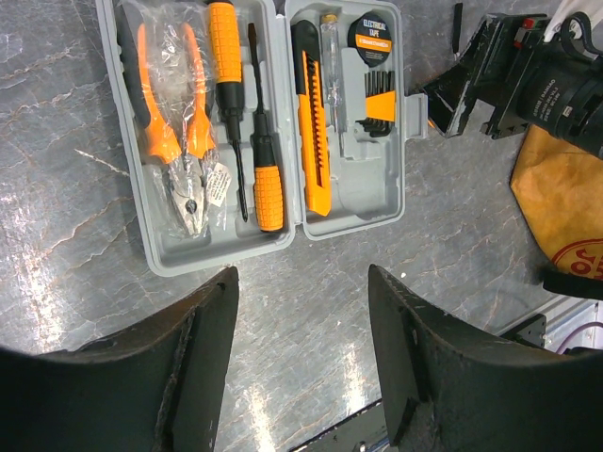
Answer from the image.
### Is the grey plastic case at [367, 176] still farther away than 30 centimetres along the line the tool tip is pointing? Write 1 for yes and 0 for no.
0

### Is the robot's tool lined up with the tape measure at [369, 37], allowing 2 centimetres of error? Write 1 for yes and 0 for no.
0

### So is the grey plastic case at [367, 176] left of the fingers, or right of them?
The grey plastic case at [367, 176]? right.

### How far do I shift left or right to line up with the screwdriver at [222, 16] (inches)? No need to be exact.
About 2 inches to the left, I think.

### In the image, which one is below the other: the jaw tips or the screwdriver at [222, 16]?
In the image, the jaw tips are below the screwdriver at [222, 16].

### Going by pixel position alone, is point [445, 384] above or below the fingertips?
Point [445, 384] appears below the fingertips in the image.

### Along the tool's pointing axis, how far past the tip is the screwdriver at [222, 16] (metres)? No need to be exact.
Around 0.20 metres forward.

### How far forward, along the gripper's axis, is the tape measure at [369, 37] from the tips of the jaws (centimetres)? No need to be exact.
Something like 26 centimetres.

